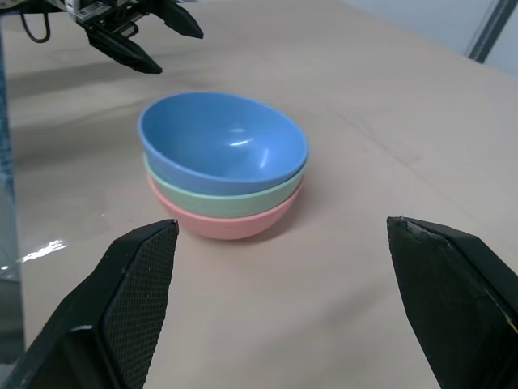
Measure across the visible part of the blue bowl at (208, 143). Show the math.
True span: about 12.9 cm
Opposite edges: (143, 143), (306, 143)
Span in the image = 306 - 143 = 163 px
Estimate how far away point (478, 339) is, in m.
0.060
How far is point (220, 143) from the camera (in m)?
0.316
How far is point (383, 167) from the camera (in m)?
0.366
